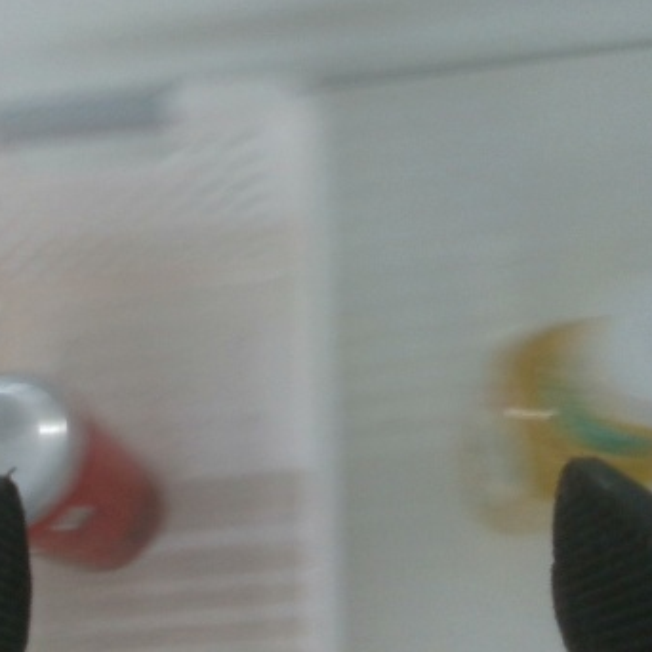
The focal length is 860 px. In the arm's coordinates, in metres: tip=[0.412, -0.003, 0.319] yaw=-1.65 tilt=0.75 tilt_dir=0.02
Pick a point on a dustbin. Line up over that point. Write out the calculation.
Dustbin: pixel (264, 252)
Where the gripper would land: (356, 601)
Offset right in the image: about -0.035 m
Offset up in the image: about 0.181 m
Image right, in the arm's axes = (cos(yaw), sin(yaw)) = (cos(-1.65), sin(-1.65)) = (-0.079, -0.997)
Image up, in the arm's axes = (-sin(yaw), cos(yaw)) = (0.997, -0.079)
Move = offset right * image right + offset up * image up = -0.035 * (-0.079, -0.997) + 0.181 * (0.997, -0.079) = (0.183, 0.021) m
New position = tip + move = (0.412, -0.003) + (0.183, 0.021) = (0.595, 0.018) m
Distance to move = sqrt(0.183^2 + 0.021^2) = 0.184 m
Lined up to begin with (within 0.02 m)? 0.184 >= 0.02, so no
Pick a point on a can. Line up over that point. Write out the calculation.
Can: pixel (44, 477)
Where the gripper would land: (356, 601)
Offset right in the image: about -0.104 m
Offset up in the image: about 0.042 m
Image right, in the arm's axes = (cos(yaw), sin(yaw)) = (cos(-1.65), sin(-1.65)) = (-0.079, -0.997)
Image up, in the arm's axes = (-sin(yaw), cos(yaw)) = (0.997, -0.079)
Move = offset right * image right + offset up * image up = -0.104 * (-0.079, -0.997) + 0.042 * (0.997, -0.079) = (0.050, 0.100) m
New position = tip + move = (0.412, -0.003) + (0.050, 0.100) = (0.462, 0.097) m
Distance to move = sqrt(0.050^2 + 0.100^2) = 0.112 m
Lined up to begin with (within 0.02 m)? 0.112 >= 0.02, so no
